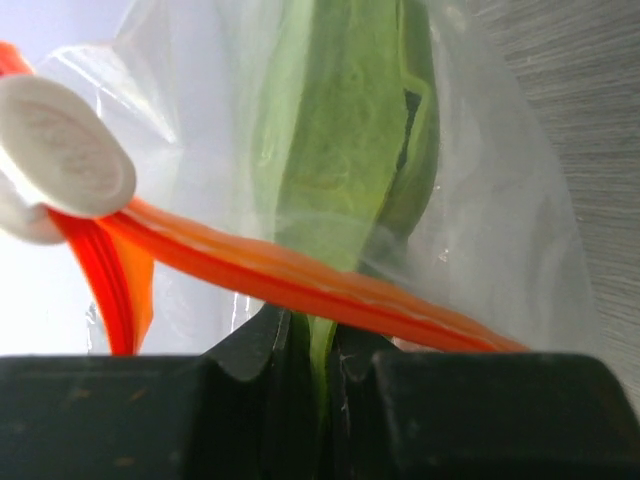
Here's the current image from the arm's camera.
| front-most of the spot at (625, 303), the spot at (186, 402) | spot at (186, 402) |
| which farther the spot at (17, 274) or the spot at (405, 376) | spot at (17, 274) |
| nearest pick (the spot at (496, 25), the spot at (602, 79)) | spot at (602, 79) |
| measured distance the spot at (602, 79) to the spot at (480, 447) (cm) | 24.1 |
